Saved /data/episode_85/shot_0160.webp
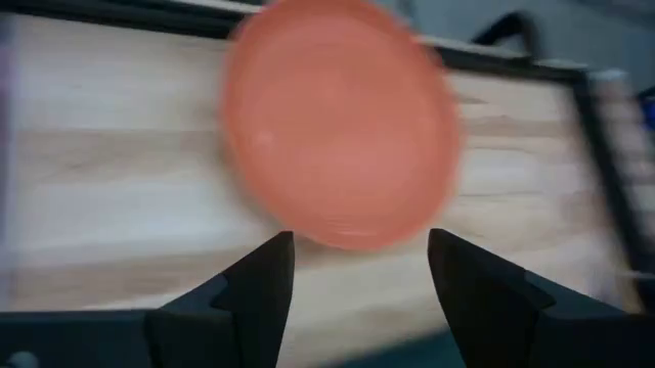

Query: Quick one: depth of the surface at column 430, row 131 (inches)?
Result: It's about 15in away.
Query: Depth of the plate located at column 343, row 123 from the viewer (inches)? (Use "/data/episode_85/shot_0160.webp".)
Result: 14in.
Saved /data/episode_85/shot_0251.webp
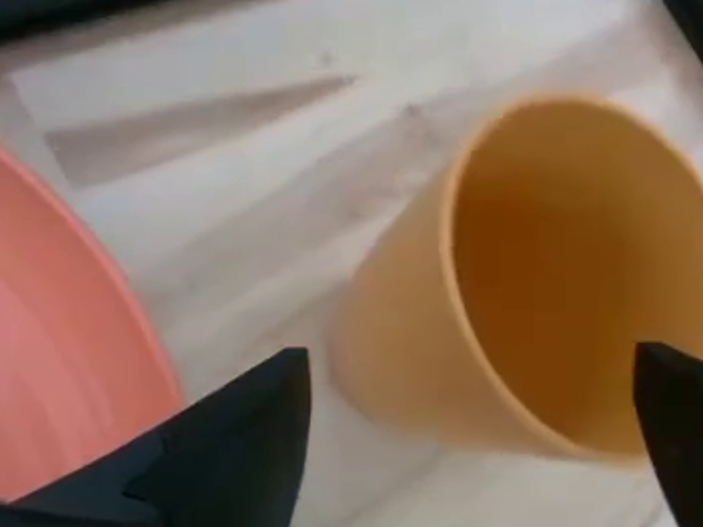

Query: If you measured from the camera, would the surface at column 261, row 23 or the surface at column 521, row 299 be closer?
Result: The surface at column 521, row 299, by the look of it.
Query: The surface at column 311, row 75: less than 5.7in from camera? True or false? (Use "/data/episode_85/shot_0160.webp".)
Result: False
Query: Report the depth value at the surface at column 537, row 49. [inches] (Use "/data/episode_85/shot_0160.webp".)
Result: It's about 18in away.
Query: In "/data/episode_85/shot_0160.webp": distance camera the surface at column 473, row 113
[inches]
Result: 17in or so.
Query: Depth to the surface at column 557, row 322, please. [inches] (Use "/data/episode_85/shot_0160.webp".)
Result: Roughly 2in from the viewpoint.
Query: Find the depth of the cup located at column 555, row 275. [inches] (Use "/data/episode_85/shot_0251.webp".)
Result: Somewhere near 7in.
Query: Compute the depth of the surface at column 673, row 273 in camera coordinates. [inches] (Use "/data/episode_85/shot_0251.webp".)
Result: Somewhere near 6in.
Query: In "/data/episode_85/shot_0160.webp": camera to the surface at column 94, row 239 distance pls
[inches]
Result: Depth: 10in.
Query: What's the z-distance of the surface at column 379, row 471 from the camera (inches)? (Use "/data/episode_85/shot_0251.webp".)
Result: That's 8in.
